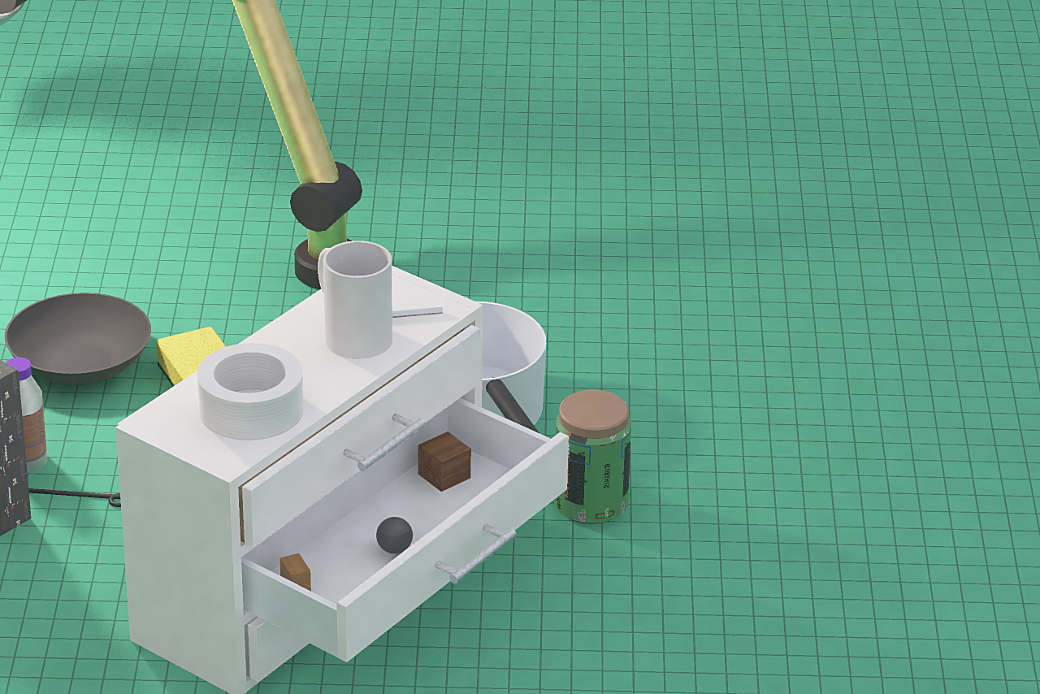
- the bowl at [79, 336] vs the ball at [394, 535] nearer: the ball
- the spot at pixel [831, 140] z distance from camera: 4.47 m
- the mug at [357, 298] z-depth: 3.46 m
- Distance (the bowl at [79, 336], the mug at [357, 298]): 0.68 m
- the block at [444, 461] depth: 3.59 m
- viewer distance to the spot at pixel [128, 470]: 3.41 m
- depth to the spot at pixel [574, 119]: 4.51 m
